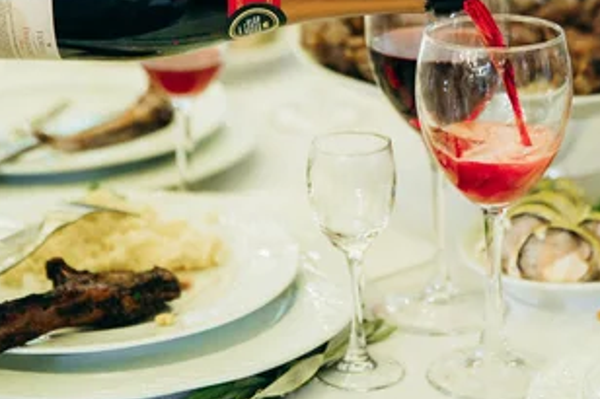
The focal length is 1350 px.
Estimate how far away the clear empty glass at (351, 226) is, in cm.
99.7
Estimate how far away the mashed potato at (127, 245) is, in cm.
112.2
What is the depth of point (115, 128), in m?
1.454
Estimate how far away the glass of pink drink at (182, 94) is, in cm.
135.2
